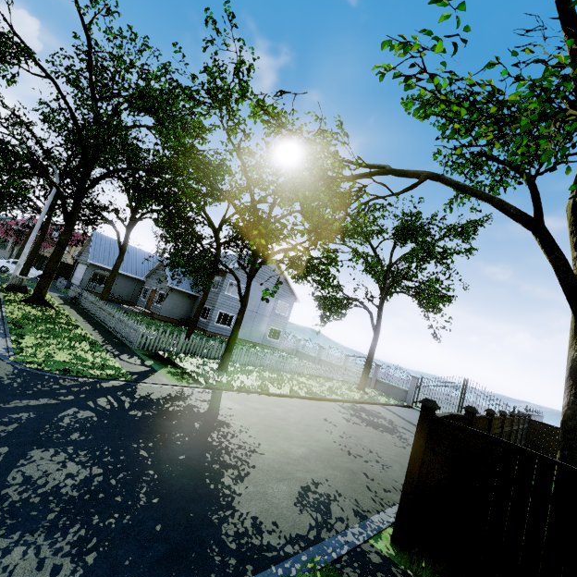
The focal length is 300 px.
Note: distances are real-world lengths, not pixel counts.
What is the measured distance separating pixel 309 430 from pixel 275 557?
5.86 meters

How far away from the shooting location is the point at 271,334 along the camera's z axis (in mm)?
32830

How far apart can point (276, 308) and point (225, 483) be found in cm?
2769

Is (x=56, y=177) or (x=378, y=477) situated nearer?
(x=378, y=477)

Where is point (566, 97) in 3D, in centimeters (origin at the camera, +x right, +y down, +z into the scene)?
(872, -600, 924)

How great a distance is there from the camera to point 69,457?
449 cm

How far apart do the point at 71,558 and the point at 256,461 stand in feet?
12.2

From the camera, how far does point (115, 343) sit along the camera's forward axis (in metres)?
12.8

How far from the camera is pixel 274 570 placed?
3.61 metres

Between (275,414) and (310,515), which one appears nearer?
(310,515)

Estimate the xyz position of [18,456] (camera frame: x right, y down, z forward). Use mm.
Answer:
(-3774, 2348, 4161)

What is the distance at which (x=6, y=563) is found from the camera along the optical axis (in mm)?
2730

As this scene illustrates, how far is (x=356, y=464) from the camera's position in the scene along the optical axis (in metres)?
7.90

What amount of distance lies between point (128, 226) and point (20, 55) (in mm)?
14894

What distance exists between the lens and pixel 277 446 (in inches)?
293

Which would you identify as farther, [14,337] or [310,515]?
[14,337]

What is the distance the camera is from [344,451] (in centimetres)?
860

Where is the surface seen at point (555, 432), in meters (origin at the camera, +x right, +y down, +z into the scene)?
(16.78, 9.05, 18.72)

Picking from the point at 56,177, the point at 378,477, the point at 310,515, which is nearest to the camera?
the point at 310,515

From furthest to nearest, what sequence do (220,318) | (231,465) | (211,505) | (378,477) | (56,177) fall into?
(220,318)
(56,177)
(378,477)
(231,465)
(211,505)

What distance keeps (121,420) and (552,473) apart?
24.2ft

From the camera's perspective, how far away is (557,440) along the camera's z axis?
60.9 feet

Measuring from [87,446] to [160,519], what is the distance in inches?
79.3
